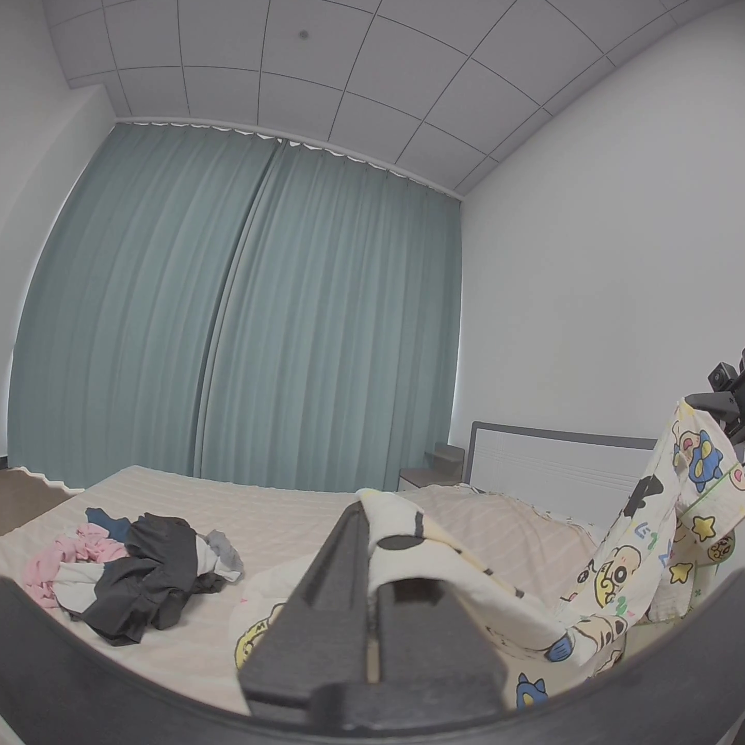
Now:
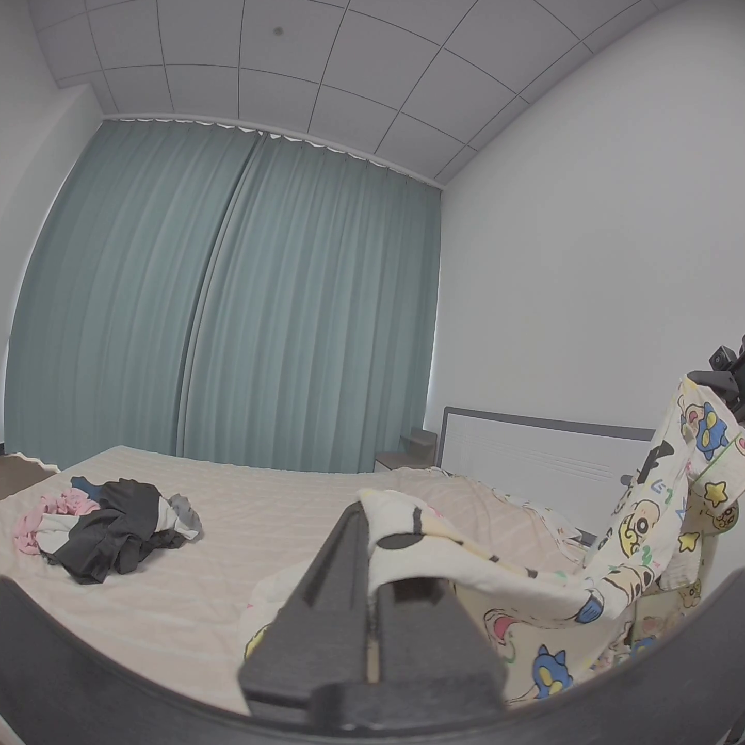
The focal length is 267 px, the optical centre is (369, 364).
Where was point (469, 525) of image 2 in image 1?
[518, 545]
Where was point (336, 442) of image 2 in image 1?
[362, 459]
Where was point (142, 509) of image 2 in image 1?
[181, 556]
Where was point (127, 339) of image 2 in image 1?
[140, 350]
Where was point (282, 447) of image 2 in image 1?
[306, 465]
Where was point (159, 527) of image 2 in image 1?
[199, 571]
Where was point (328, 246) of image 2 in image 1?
[351, 257]
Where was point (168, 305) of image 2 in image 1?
[185, 316]
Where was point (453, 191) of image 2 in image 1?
[473, 202]
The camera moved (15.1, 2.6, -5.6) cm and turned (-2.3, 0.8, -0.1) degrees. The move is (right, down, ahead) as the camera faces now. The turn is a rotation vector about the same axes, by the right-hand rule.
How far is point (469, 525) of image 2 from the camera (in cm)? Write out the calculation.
In image 1: (518, 545)
Lens distortion: too large to triangulate
Estimated depth ≈ 83.4 cm
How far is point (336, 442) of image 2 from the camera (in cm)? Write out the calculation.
In image 1: (362, 459)
Lens distortion: small
Without the rotation = (362, 459) rotated by (2.3, -0.8, 0.1) degrees = (358, 447)
Disparity in x = 358 − 336 = 22 px
Pixels from centre = 358 − 369 = -11 px
Depth = (focal length × move right − pixels from centre × move ahead) / disparity = (267 × 15.1 − (-11) × (-5.6)) / 22 = (4031.7 − 61.6) / 22 = 3970.1 / 22 = 180.5 cm
